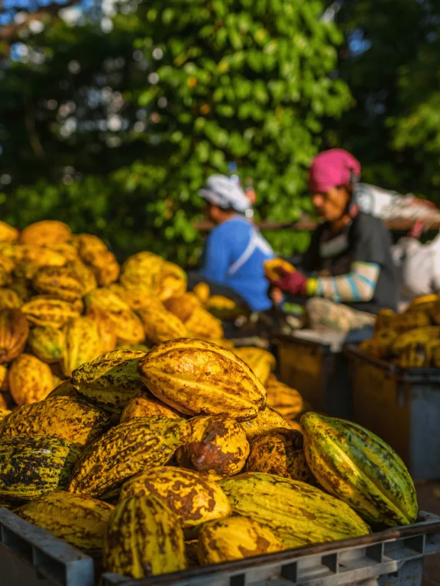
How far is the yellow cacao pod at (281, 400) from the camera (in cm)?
360.0
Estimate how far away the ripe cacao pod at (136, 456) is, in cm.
194.0
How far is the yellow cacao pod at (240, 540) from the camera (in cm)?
161.9
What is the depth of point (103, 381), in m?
2.396
